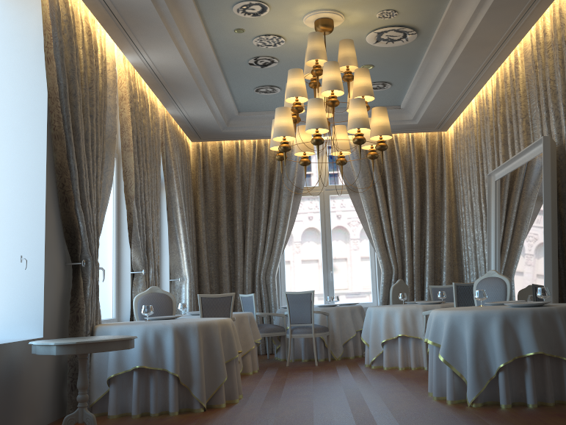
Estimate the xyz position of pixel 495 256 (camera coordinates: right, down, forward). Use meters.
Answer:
(2.93, 0.61, 8.87)

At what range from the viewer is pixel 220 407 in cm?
635

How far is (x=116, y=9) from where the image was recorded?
6.84 m

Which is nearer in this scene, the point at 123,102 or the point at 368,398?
the point at 368,398

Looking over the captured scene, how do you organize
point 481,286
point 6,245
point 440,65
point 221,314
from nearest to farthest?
1. point 6,245
2. point 481,286
3. point 221,314
4. point 440,65

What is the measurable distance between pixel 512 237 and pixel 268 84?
14.4 feet

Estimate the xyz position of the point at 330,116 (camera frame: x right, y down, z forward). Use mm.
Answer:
(602, -1208, 8162)

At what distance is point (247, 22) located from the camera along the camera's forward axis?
785cm

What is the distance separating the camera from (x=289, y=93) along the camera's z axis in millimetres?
7312

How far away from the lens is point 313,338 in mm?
9763

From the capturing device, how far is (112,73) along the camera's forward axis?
26.3 ft

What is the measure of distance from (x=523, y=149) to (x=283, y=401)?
3.99 m

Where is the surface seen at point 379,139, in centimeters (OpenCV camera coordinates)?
(112, -85, 753)

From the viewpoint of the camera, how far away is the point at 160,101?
10.00m

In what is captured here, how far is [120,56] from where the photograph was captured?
8.46 meters

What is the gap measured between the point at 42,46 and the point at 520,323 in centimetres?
508

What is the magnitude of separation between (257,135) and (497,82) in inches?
186

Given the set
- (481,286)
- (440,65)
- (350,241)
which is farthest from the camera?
(350,241)

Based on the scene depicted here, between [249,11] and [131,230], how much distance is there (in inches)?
128

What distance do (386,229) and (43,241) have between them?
7.41 metres

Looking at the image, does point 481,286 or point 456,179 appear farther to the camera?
point 456,179

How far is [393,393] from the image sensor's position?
6.69 meters

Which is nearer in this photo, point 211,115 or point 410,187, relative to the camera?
point 211,115
